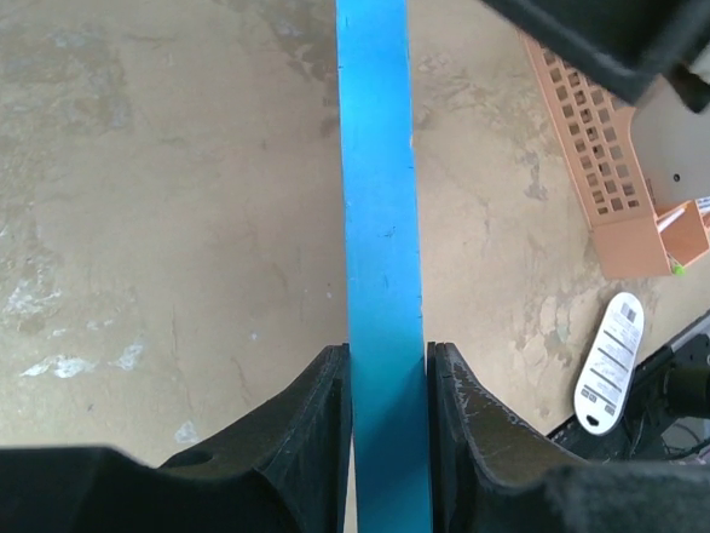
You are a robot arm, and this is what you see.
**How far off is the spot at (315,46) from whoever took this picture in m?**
0.47 m

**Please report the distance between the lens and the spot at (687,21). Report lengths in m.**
0.06 m

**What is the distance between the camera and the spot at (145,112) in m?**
0.41 m

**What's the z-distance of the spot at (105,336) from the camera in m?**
0.39 m

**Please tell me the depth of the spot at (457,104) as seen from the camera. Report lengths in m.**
0.53 m

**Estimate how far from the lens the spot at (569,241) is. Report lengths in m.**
0.57 m

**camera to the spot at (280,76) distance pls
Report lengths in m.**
0.46 m

